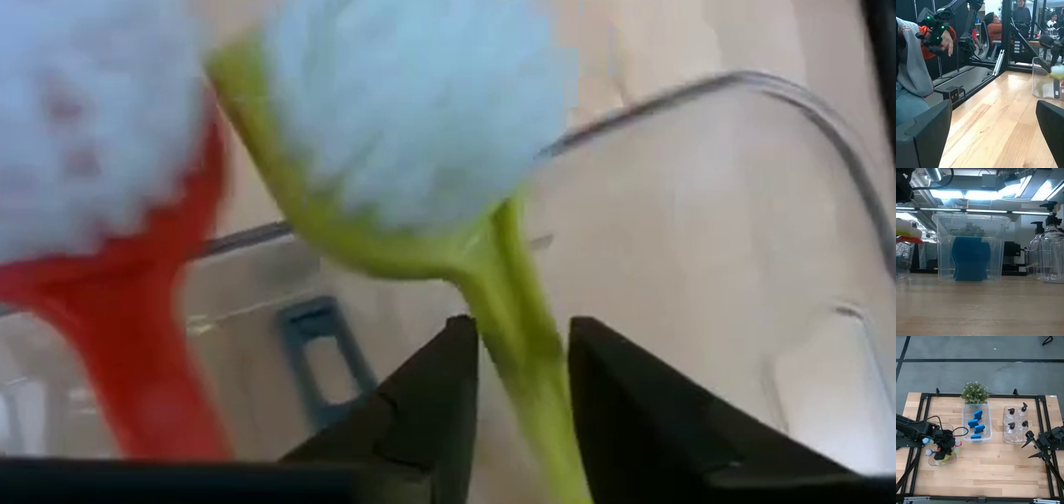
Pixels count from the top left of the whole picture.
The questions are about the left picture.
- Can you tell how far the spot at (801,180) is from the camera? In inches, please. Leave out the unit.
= 9.9
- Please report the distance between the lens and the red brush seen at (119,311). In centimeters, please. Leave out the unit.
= 8.3
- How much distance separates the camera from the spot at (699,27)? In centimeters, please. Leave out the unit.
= 23.9
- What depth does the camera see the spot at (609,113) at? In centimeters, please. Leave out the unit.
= 21.9
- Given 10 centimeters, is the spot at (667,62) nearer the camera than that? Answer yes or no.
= No
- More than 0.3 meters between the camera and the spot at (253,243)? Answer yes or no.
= No
